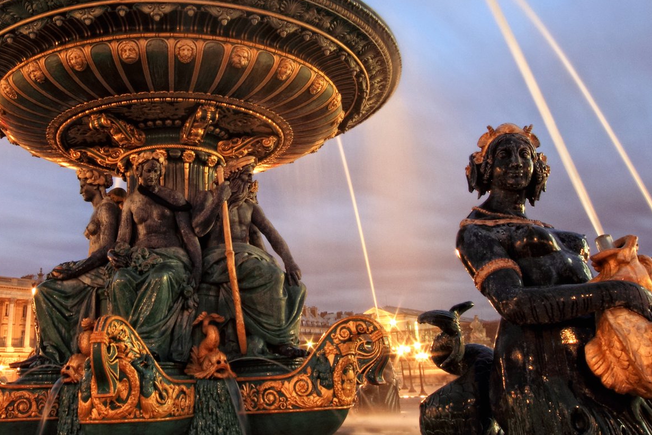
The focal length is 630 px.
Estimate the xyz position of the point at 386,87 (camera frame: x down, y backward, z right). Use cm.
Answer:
(-197, -953, 85)

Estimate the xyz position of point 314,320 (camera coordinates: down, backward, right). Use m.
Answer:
(7.98, -51.56, -1.26)

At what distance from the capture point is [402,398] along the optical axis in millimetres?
21926

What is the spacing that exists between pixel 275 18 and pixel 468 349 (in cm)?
458

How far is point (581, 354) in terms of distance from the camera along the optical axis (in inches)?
130

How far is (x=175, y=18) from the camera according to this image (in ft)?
22.0

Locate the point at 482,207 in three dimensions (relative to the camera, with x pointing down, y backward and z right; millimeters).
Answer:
(-76, -3816, 868)

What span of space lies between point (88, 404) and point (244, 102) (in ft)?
13.4

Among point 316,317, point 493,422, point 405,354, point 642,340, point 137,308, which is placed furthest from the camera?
point 316,317

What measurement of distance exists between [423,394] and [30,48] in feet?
63.7

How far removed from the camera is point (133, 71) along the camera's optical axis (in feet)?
23.3

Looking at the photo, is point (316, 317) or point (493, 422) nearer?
point (493, 422)

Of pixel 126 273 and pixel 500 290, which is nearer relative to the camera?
pixel 500 290

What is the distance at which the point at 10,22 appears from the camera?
6629 millimetres

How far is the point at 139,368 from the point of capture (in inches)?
233

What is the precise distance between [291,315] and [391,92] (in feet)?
12.7

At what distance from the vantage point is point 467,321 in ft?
165

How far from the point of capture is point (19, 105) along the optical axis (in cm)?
778

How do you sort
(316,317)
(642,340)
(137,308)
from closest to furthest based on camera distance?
1. (642,340)
2. (137,308)
3. (316,317)

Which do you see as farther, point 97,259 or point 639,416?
point 97,259

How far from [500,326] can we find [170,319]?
4.59m

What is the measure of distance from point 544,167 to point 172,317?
15.1ft

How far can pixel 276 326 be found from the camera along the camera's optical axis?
7800mm
